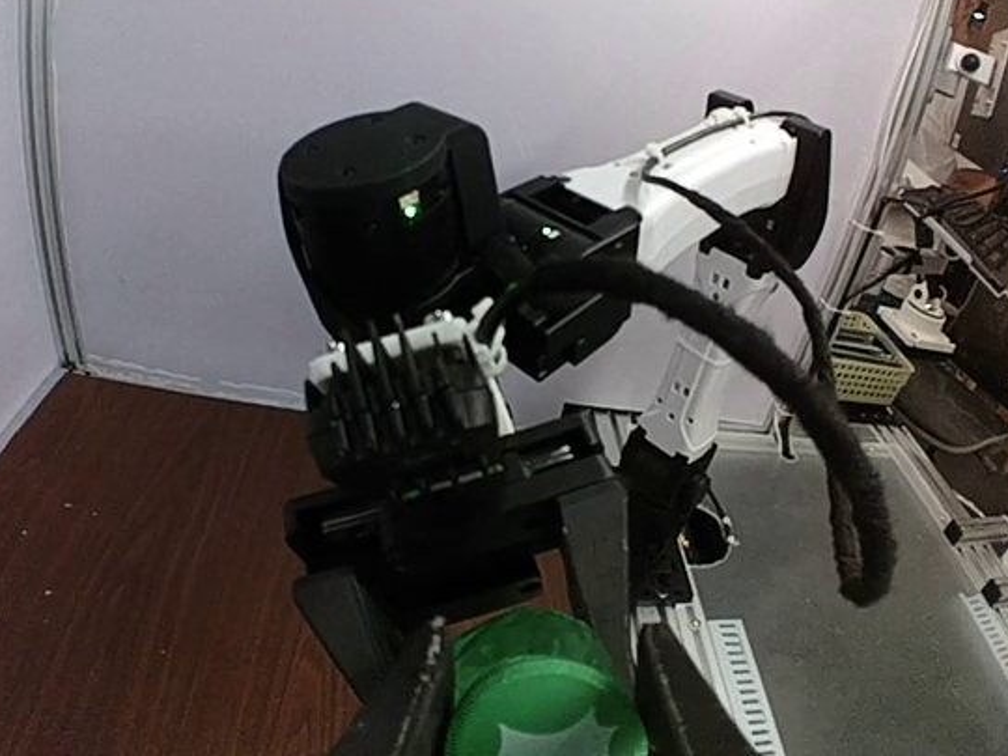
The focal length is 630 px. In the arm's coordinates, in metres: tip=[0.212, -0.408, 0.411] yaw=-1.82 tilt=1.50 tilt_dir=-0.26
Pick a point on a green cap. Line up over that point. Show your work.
Green cap: pixel (534, 704)
Where the gripper would land: (543, 652)
Gap right in the image ≈ -0.002 m
Gap up in the image ≈ -0.012 m
Image right, in the arm's axes = (cos(yaw), sin(yaw)) = (cos(-1.82), sin(-1.82)) = (-0.247, -0.969)
Image up, in the arm's axes = (-sin(yaw), cos(yaw)) = (0.969, -0.247)
Move = gap right × image right + gap up × image up = -0.002 × (-0.247, -0.969) + (-0.012) × (0.969, -0.247) = (-0.011, 0.005) m
New position = tip + move = (0.212, -0.408) + (-0.011, 0.005) = (0.201, -0.403) m
Distance to move = √((-0.011)² + 0.005²) = 0.012 m
Lined up already (within 0.02 m)? 0.012 < 0.02, so yes
